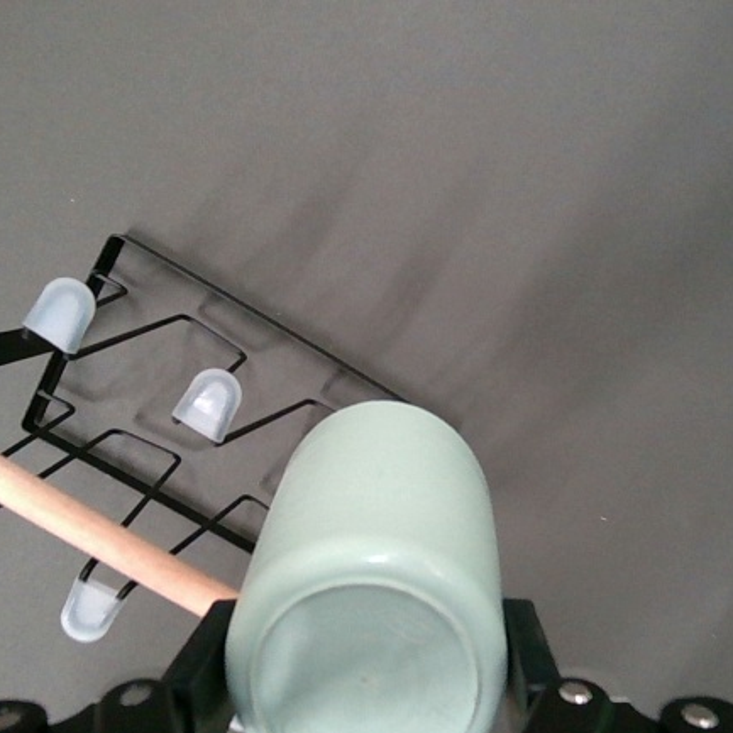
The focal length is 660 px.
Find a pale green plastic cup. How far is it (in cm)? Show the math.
Position in the image: (366, 652)
Edges: (239, 600), (500, 600)
Apparent size = 500 − 239 = 261 px
True size ≈ 5.1 cm
Distance from the camera = focal length × true size ÷ apparent size = 660 × 5.1 ÷ 261 = 12.9 cm
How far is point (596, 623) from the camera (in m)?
0.43
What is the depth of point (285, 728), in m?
0.13
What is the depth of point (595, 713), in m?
0.11
